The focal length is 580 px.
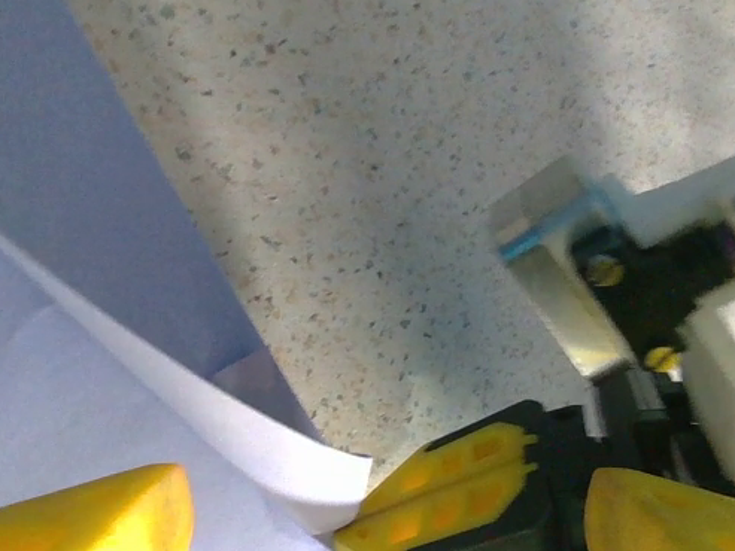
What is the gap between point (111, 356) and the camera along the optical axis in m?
0.142

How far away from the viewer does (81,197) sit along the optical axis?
0.137m

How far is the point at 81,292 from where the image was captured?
0.450 ft

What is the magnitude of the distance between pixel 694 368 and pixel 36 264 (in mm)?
140

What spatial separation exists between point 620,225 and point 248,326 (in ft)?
0.338

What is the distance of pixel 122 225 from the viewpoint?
14.3 centimetres

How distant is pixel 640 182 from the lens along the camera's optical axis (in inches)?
11.94

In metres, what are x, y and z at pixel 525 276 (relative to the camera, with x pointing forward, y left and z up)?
(0.112, -0.031, 0.000)

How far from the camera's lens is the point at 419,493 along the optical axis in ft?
0.518

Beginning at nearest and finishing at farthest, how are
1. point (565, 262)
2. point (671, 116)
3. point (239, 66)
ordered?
point (565, 262)
point (239, 66)
point (671, 116)

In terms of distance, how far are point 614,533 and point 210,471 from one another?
0.365 ft

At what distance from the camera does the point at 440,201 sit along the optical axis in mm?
211

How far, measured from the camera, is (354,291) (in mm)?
189

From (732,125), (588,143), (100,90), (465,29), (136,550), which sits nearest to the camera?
(136,550)

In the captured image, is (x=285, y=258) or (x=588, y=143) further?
(x=588, y=143)

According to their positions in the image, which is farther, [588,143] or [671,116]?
[671,116]

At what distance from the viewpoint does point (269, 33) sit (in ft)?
0.541

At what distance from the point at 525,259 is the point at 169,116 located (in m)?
0.097

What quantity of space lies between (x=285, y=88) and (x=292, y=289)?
0.059 metres

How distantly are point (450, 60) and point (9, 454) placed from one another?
18.1 cm

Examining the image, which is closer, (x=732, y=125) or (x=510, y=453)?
(x=510, y=453)

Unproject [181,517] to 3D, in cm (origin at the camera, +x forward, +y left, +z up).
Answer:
(9.1, 2.9, -3.8)

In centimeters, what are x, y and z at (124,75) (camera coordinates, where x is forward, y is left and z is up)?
(14.2, 5.9, 4.9)
